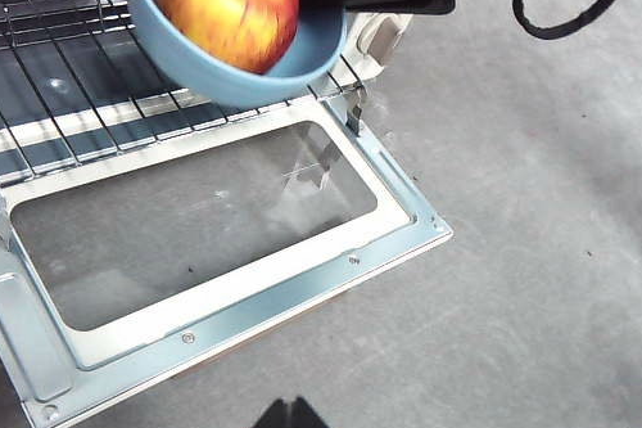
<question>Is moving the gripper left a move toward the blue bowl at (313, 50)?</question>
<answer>Nope.</answer>
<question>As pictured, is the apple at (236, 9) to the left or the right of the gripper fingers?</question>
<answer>left</answer>
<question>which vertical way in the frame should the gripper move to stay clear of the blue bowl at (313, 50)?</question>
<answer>down</answer>
